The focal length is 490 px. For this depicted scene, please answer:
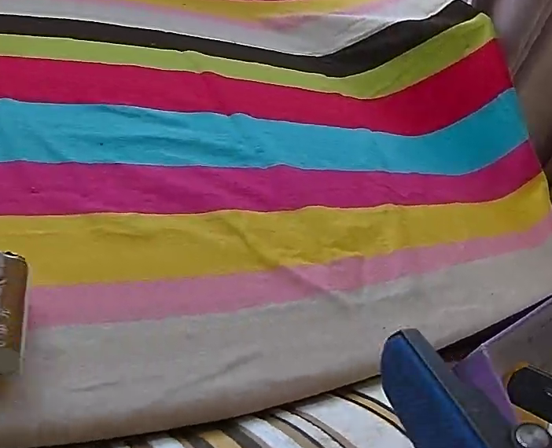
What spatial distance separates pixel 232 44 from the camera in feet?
1.671

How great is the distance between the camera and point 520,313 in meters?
0.384

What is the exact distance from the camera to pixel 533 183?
522 mm

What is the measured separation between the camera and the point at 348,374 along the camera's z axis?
0.834 ft

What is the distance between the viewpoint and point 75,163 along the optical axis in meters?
0.268

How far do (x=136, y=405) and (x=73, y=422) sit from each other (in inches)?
1.10

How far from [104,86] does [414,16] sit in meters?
0.449

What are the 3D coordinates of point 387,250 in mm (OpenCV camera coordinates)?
(82, 20, 348)

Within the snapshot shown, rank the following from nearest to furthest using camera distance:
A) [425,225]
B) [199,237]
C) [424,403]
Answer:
[424,403], [199,237], [425,225]

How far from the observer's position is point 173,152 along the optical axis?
31.7 cm

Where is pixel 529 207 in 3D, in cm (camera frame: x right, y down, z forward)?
(29.8, -1.3, 51.1)

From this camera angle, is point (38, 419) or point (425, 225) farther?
point (425, 225)

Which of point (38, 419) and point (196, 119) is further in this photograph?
point (196, 119)

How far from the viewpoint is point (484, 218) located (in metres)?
0.471

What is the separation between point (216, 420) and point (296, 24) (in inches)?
21.09

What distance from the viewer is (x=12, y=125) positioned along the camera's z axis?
0.265 metres

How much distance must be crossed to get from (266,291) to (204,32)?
350 mm
